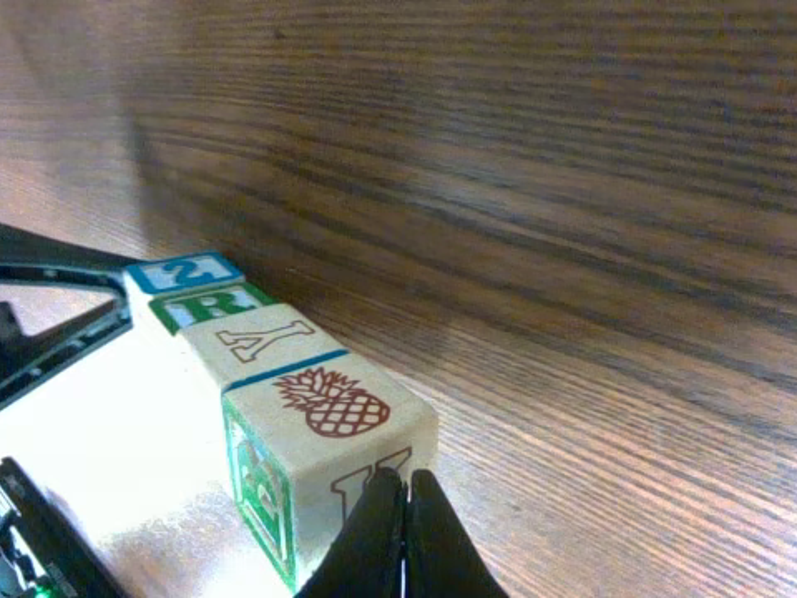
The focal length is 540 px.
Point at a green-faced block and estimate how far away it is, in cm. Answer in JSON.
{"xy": [181, 309], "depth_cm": 14.1}
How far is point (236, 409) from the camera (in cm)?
10.1
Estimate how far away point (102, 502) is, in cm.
36.0
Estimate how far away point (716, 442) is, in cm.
9.6
